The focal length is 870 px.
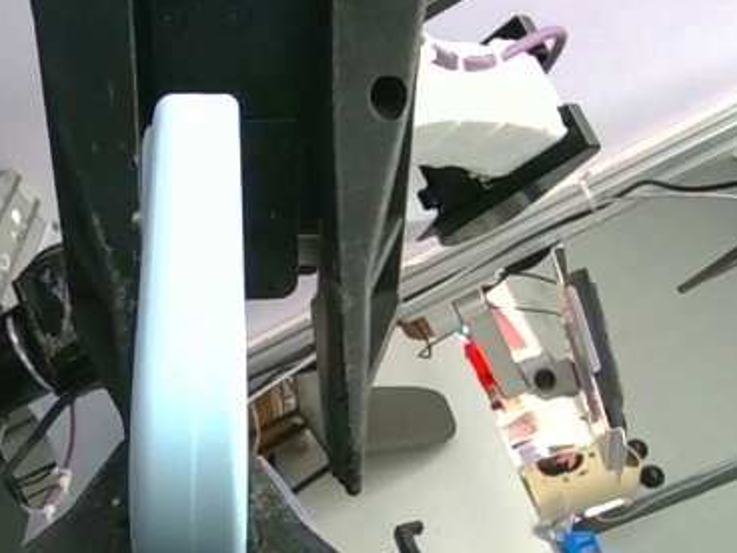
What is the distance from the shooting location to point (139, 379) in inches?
3.46

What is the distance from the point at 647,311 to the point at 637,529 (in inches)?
36.83

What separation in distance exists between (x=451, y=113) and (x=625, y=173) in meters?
0.448

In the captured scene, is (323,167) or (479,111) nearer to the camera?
(323,167)

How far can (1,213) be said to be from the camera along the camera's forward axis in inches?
27.89

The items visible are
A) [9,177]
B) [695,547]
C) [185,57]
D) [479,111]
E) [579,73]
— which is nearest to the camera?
[185,57]

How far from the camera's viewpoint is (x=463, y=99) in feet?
1.484

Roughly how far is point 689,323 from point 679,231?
1.572 ft

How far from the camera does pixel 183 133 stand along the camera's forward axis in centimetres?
10.9

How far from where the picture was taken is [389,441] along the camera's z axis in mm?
3179

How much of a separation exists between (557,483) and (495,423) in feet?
1.117

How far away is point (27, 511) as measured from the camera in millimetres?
545

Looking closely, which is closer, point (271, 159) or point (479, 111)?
point (271, 159)

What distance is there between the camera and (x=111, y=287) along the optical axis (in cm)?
18.5

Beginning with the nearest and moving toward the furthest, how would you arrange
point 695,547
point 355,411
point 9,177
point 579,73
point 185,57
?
point 355,411 < point 185,57 < point 9,177 < point 579,73 < point 695,547

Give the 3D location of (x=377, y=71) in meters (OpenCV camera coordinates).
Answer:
(0.001, -0.042, 0.187)

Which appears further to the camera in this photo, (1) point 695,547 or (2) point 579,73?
(1) point 695,547

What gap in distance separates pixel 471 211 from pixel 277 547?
1.590 ft

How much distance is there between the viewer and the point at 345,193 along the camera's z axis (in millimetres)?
181

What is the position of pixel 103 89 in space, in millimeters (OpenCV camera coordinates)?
(-55, -39, 176)

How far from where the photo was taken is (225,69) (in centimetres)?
19.5

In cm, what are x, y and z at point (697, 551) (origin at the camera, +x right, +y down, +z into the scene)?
(105.4, 90.2, 298.1)

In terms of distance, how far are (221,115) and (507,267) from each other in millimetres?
762
